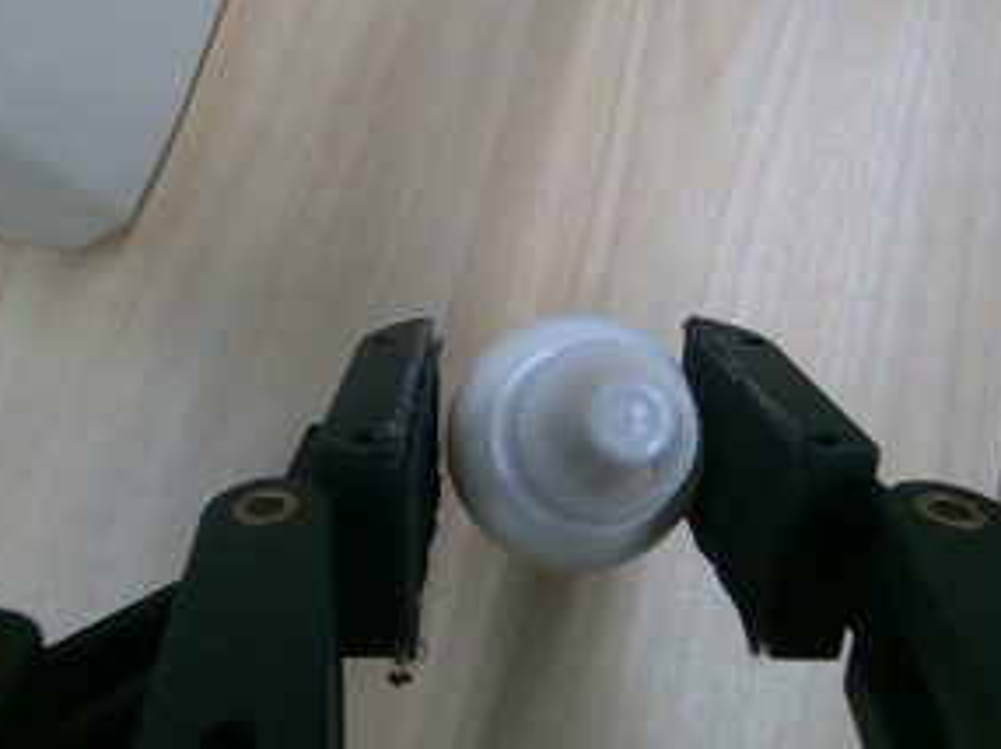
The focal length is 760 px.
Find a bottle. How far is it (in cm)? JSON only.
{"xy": [575, 467], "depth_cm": 8.2}
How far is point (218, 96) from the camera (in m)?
0.150
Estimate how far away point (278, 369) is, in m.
0.141
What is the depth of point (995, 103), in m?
0.153
